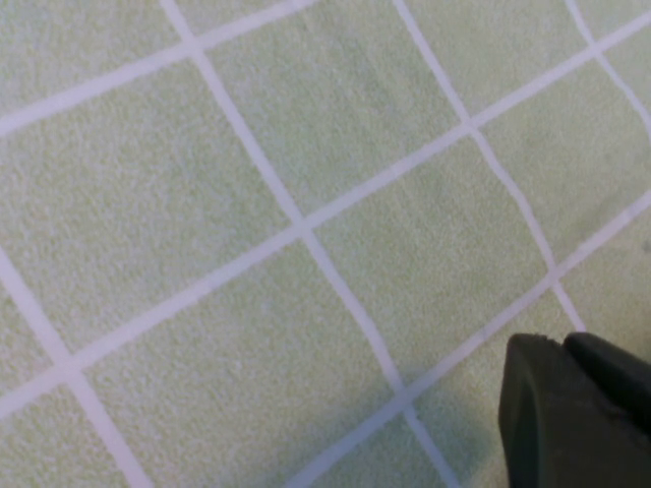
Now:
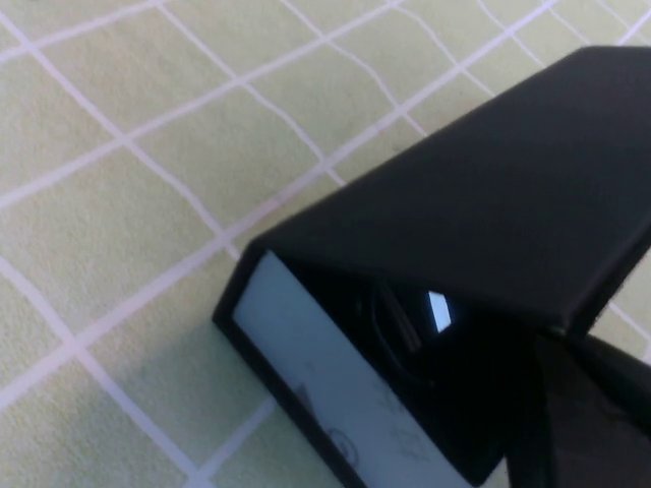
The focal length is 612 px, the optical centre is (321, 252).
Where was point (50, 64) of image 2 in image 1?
[219, 80]
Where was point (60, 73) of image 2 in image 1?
[231, 99]
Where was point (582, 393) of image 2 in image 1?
on the gripper
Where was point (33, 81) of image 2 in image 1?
[191, 112]
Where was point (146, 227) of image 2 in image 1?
[311, 384]
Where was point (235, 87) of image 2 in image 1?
[462, 138]
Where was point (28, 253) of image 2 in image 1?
[154, 426]
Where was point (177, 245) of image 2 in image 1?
[346, 416]
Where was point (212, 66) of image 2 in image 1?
[437, 96]
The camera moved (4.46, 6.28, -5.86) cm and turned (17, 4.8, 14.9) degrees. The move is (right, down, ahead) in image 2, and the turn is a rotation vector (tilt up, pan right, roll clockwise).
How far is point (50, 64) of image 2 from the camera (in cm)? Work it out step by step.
In image 1: (219, 80)
Lens distortion: small
Corrected for the turn = (219, 80) rotated by (-17, -4.8, -14.9) degrees = (152, 300)
Disparity in y = 300 − 64 = 236 px
Pixels from centre = 300 − 252 = 48 px
Depth = (focal length × move down − pixels from centre × move ahead) ÷ disparity = (612 × 6.28 − 48 × (-5.86)) ÷ 236 = (3843.36 − (-281.28)) ÷ 236 = 4124.64 ÷ 236 = 17.5 cm
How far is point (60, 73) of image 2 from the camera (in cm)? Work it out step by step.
In image 1: (231, 99)
Lens distortion: small
Corrected for the turn = (231, 99) rotated by (-17, -4.8, -14.9) degrees = (168, 315)
Disparity in y = 315 − 73 = 242 px
Pixels from centre = 315 − 252 = 63 px
Depth = (focal length × move down − pixels from centre × move ahead) ÷ disparity = (612 × 6.28 − 63 × (-5.86)) ÷ 242 = (3843.36 − (-369.18)) ÷ 242 = 4212.54 ÷ 242 = 17.4 cm
